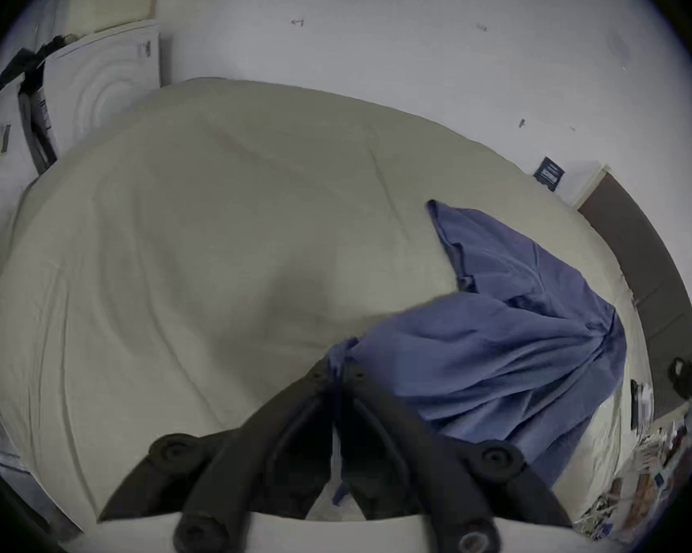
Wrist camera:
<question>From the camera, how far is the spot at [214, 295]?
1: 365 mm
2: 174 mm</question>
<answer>2</answer>
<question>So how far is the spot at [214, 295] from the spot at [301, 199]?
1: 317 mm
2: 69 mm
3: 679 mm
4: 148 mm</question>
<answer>4</answer>
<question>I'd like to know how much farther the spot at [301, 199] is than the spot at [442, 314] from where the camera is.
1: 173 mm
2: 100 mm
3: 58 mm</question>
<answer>3</answer>
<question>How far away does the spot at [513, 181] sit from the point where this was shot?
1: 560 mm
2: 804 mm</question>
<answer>1</answer>
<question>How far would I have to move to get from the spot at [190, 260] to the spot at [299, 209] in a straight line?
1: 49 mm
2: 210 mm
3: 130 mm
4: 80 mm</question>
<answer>3</answer>
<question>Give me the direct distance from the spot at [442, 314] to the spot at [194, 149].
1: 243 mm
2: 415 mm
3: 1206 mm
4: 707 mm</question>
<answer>2</answer>
